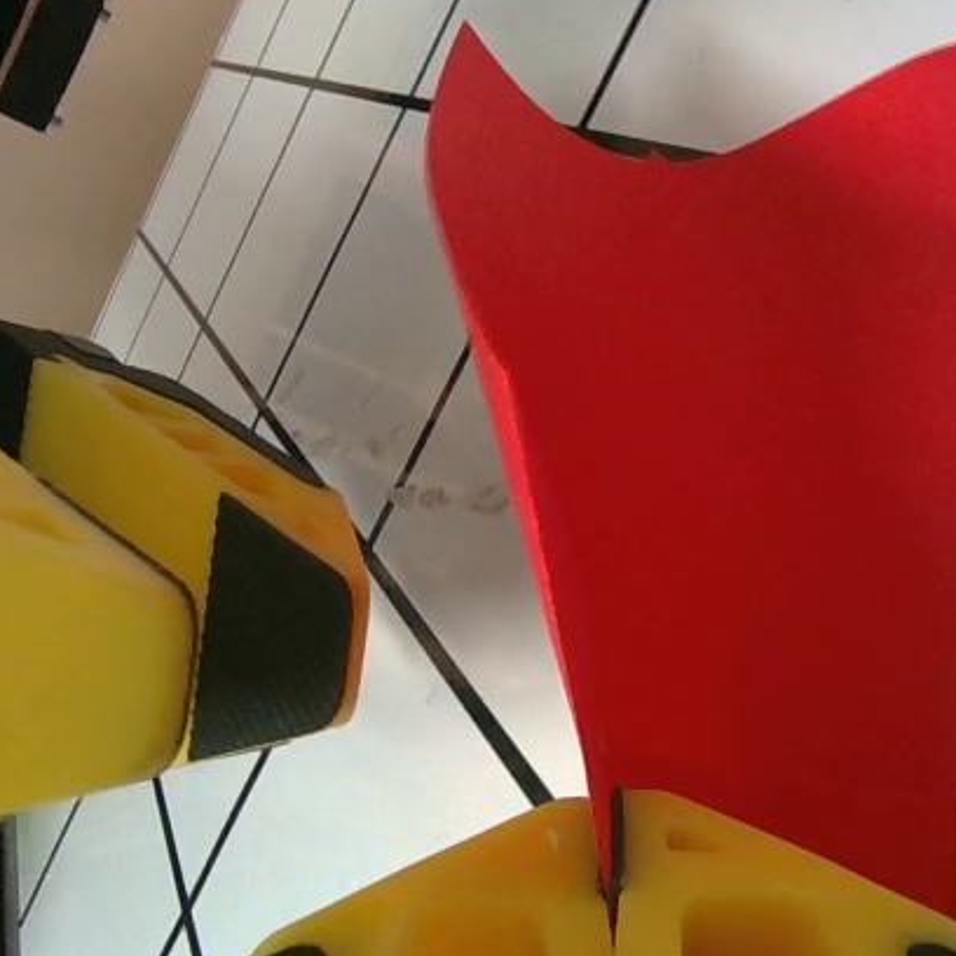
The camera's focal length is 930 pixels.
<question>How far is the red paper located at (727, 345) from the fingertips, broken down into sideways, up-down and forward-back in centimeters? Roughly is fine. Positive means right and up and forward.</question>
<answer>+2, +3, +6</answer>
